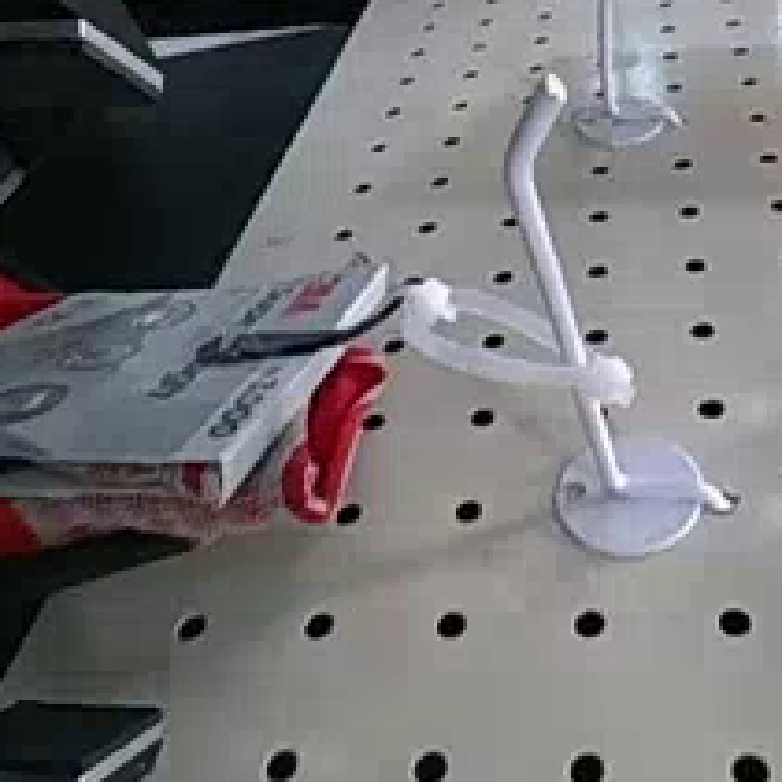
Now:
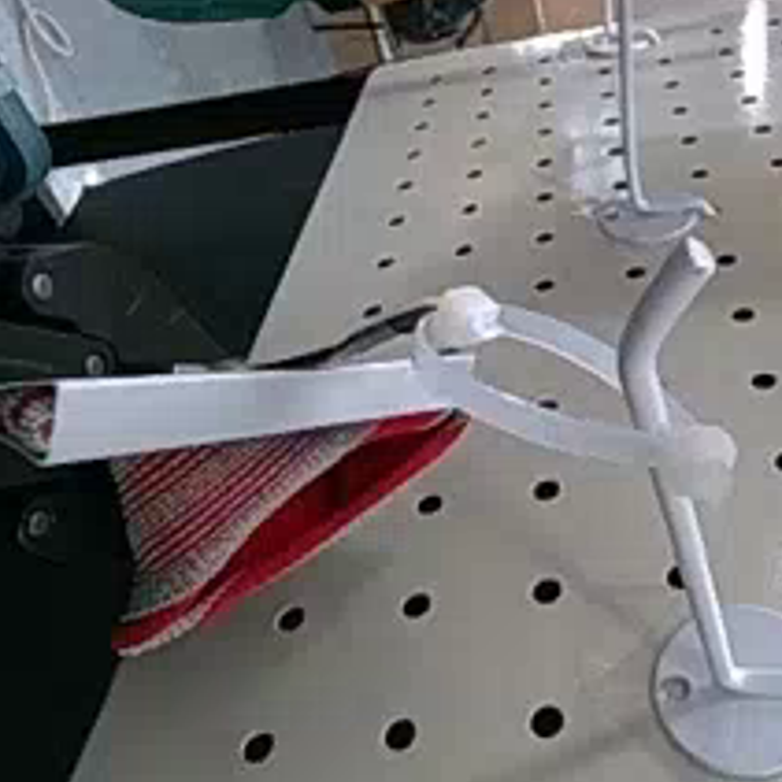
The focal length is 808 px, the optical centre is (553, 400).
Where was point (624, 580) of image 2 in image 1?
[548, 411]
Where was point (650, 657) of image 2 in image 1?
[557, 469]
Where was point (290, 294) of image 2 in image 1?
[291, 168]
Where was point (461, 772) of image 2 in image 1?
[395, 543]
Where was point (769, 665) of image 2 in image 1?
[652, 477]
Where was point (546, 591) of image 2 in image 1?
[482, 417]
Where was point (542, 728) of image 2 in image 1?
[464, 515]
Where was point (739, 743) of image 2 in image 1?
[617, 531]
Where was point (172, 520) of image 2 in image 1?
moved
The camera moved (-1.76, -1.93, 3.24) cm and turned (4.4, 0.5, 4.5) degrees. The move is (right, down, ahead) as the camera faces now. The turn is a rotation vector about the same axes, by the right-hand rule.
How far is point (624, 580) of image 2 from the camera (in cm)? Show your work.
Same point in image 1: (548, 411)
Lens distortion: small
Without the rotation = (548, 411) rotated by (-4.4, -0.5, -4.5) degrees = (544, 474)
Shift in y = 474 − 580 = -106 px
Pixels from centre = 474 − 400 = 74 px
Depth = (focal length × move down − pixels from centre × move ahead) / shift = (808 × (-1.93) − 74 × 3.24) / (-106) = (-1559.44 − 239.76) / (-106) = -1799.2 / (-106) = 17.0 cm
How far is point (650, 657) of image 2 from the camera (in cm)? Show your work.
Same point in image 1: (557, 469)
Lens distortion: small
Without the rotation = (557, 469) rotated by (-4.4, -0.5, -4.5) degrees = (558, 532)
Shift in y = 532 − 657 = -125 px
Pixels from centre = 532 − 400 = 132 px
Depth = (focal length × move down − pixels from centre × move ahead) / shift = (808 × (-1.93) − 132 × 3.24) / (-125) = (-1559.44 − 427.68) / (-125) = -1987.12 / (-125) = 15.9 cm
